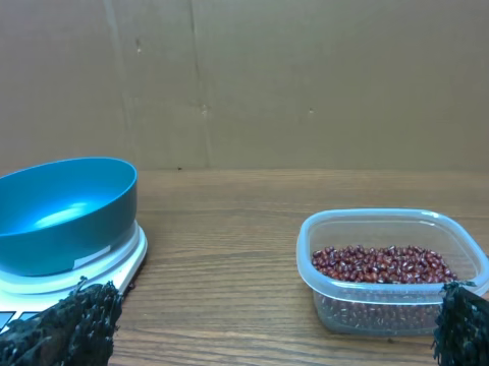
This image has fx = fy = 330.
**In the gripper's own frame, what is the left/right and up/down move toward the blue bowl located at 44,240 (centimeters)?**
20.7 cm left; 9.4 cm down

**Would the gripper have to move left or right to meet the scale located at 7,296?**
left

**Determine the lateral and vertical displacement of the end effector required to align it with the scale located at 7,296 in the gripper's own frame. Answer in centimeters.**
26.5 cm left; 16.0 cm down

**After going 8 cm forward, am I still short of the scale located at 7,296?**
yes

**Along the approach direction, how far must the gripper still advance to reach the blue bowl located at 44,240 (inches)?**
around 6.5 in

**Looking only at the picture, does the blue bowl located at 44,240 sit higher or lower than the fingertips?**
higher

